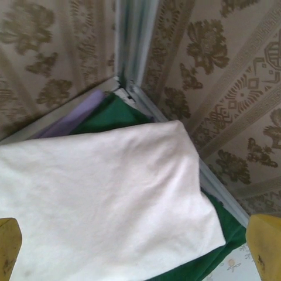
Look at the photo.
Query: I'd like the distance from the camera to the cream-white t-shirt at x=100, y=193.
Result: ~29 cm
Query: Which is closest to the camera between the spot at pixel x=118, y=239 and the dark green t-shirt at x=117, y=114?
Result: the spot at pixel x=118, y=239
Query: Give me the depth of the spot at pixel x=106, y=244.
Result: ~27 cm
Query: Which of the spot at pixel x=29, y=201 and the spot at pixel x=242, y=203 is at the front, depth-wise?
Result: the spot at pixel x=29, y=201
Query: If I drew a straight line from the cream-white t-shirt at x=100, y=193 to the dark green t-shirt at x=117, y=114, how long would it be?
Result: ~12 cm
